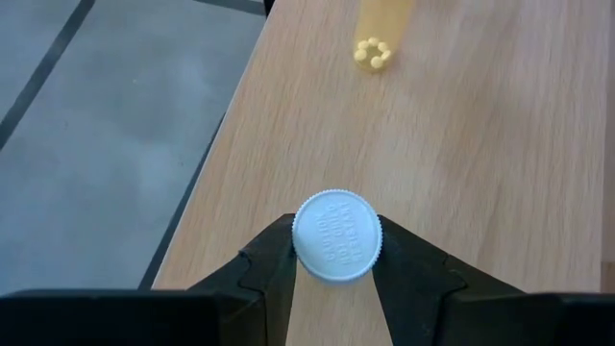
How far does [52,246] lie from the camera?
3.664 ft

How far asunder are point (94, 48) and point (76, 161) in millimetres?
527

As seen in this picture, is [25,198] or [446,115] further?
[25,198]

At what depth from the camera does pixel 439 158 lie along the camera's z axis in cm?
15.5

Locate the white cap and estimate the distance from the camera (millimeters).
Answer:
(300, 252), 85 millimeters

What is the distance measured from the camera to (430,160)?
0.508 ft

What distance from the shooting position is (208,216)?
150 mm

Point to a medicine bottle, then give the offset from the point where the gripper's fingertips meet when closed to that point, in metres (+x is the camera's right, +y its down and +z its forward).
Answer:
(335,235), offset (-0.003, -0.003, -0.024)

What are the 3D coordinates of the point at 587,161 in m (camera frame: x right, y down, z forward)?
(0.137, -0.007, 0.152)

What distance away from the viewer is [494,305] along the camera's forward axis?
4.7cm

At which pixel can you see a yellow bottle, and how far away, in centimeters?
[381, 23], 15.2 centimeters

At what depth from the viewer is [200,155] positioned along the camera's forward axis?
119.0 centimetres

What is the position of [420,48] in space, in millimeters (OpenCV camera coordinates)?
(62, -71, 173)

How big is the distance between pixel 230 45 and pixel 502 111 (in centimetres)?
134.5

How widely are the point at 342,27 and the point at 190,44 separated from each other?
135.9 centimetres

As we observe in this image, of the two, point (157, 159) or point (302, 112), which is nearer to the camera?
point (302, 112)

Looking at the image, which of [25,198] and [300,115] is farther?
[25,198]

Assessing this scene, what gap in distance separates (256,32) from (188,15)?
328mm

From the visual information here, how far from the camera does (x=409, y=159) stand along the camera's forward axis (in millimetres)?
155

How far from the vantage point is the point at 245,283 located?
60mm
